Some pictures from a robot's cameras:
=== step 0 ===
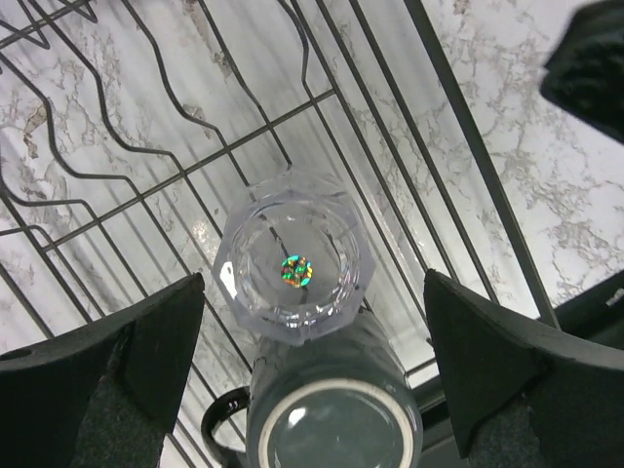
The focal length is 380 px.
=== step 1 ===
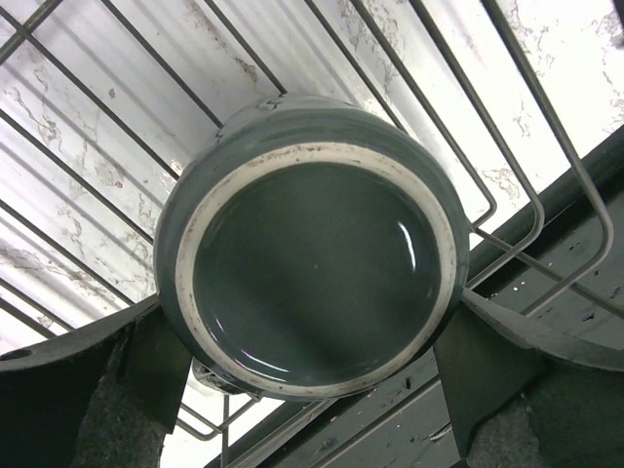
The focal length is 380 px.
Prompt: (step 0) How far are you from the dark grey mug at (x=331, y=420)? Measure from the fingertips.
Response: 69 millimeters

